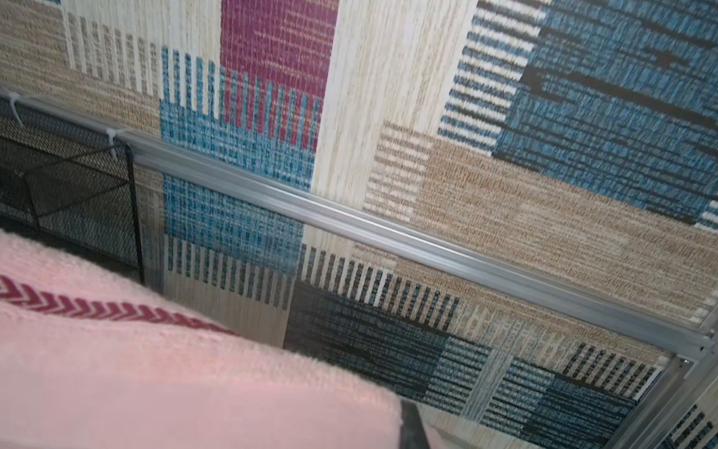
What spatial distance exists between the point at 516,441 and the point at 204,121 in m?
0.667

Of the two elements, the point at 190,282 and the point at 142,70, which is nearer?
the point at 142,70

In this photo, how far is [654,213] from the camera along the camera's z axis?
0.356 m

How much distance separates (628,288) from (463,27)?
0.370 metres

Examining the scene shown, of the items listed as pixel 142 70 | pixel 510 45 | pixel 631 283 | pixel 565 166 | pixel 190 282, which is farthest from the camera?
pixel 190 282

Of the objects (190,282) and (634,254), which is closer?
(634,254)

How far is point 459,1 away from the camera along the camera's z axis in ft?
1.109

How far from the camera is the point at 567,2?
31.4 cm

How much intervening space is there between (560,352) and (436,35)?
436 millimetres

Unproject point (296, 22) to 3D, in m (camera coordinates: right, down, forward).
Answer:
(-0.067, -0.209, 0.386)

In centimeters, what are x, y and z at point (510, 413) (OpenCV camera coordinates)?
(25.1, 29.2, 50.5)

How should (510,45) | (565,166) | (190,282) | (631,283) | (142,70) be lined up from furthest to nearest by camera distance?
(190,282), (142,70), (631,283), (565,166), (510,45)

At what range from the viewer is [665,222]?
35.6cm

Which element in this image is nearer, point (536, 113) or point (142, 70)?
point (536, 113)

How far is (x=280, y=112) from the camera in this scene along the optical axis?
430 millimetres

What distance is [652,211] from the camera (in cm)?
35.6

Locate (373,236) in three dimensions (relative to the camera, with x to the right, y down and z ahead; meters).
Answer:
(0.021, 0.016, 0.424)

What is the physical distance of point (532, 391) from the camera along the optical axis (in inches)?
19.00

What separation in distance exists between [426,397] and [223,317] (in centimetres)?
36.5

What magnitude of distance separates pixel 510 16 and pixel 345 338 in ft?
1.512

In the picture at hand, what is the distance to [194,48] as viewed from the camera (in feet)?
1.405

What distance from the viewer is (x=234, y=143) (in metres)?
0.463

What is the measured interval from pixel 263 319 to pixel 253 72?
34.8 cm
